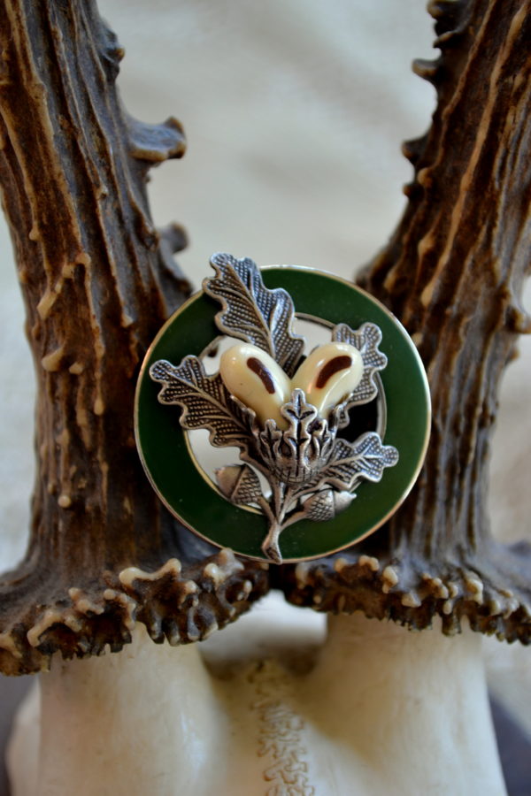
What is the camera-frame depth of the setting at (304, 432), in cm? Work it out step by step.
Edges: (217, 254), (377, 483)
Real size across the view ≈ 3.7 cm
Apparent size = sqrt((377 - 217)^2 + (483 - 254)^2) = 279 px
Focal length ≈ 1600 px
Distance = focal length * real size / apparent size = 1600 * 3.7 / 279 = 21.2 cm
